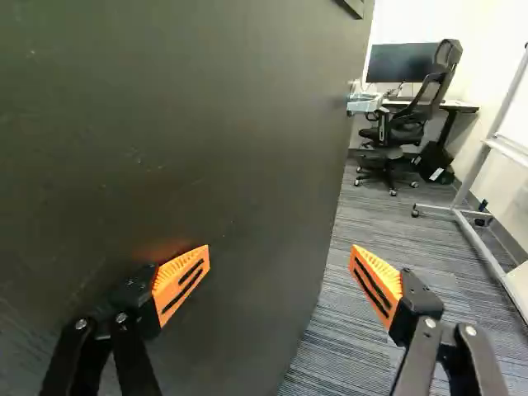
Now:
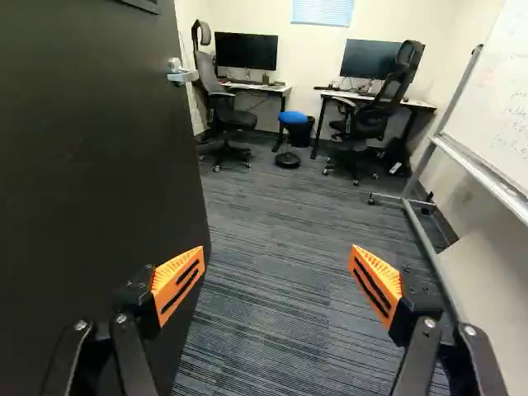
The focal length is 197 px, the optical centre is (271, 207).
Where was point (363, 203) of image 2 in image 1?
[405, 216]
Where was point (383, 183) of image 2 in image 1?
[424, 192]
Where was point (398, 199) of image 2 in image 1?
[448, 209]
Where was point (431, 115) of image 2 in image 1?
[474, 115]
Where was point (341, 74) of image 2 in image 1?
[368, 80]
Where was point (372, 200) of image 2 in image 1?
[416, 213]
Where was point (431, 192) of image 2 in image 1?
[484, 200]
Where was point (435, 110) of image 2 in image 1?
[477, 109]
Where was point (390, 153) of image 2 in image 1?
[426, 158]
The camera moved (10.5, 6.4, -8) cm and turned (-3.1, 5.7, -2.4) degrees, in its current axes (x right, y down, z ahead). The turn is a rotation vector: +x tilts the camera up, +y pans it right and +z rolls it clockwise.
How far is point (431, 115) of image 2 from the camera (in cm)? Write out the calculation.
In image 1: (474, 115)
Lens distortion: too large to triangulate
Estimated depth ≈ 213.2 cm
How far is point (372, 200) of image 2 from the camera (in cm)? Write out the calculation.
In image 1: (416, 213)
Lens distortion: small
Without the rotation = (416, 213) rotated by (3.1, -5.7, 2.4) degrees = (388, 208)
Disparity in x = 388 - 372 = 16 px
Pixels from centre = 388 - 271 = 117 px
Depth = (focal length · move right - pixels from centre · move ahead) / disparity = (197 · 10.5 - 117 · (-8)) / 16 = (2068.5 - (-936)) / 16 = 3004.5 / 16 = 187.8 cm
